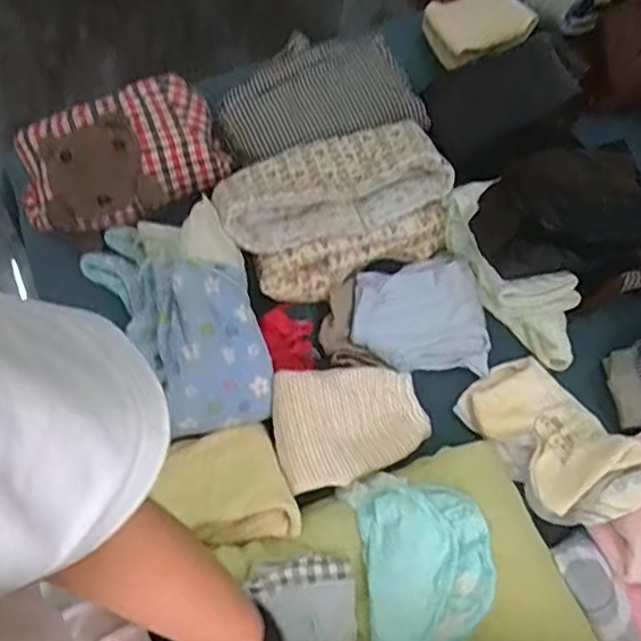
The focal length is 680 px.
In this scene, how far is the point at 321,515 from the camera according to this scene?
782mm

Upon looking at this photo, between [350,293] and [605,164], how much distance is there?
0.366m

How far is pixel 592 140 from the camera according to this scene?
106.5 cm

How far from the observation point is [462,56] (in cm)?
104.4

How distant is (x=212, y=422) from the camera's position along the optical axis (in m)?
0.820

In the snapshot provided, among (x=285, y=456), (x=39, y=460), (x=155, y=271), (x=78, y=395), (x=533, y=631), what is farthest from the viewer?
(x=155, y=271)

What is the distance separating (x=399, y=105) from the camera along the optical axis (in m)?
1.026

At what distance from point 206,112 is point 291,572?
2.097 feet

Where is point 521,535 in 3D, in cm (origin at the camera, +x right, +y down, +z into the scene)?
(22.3, 23.8, 75.8)

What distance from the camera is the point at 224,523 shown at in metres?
0.751

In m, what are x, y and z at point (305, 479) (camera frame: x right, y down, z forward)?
(-0.018, 0.185, 0.791)

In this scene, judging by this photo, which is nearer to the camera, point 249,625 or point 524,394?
point 249,625

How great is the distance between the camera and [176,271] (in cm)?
84.5

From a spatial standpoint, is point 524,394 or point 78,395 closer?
point 78,395

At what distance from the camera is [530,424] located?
2.843 ft

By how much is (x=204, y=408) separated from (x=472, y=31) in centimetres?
74.7

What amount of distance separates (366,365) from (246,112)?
436mm

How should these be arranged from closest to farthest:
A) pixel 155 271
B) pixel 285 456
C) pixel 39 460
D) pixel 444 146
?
1. pixel 39 460
2. pixel 285 456
3. pixel 155 271
4. pixel 444 146

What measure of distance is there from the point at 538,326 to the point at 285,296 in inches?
13.41

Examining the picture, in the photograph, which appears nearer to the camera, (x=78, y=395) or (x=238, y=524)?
(x=78, y=395)

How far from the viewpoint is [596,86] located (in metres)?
1.038

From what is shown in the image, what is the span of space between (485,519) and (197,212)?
49.7cm

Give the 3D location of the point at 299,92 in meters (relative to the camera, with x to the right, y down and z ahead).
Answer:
(-0.032, -0.345, 1.032)
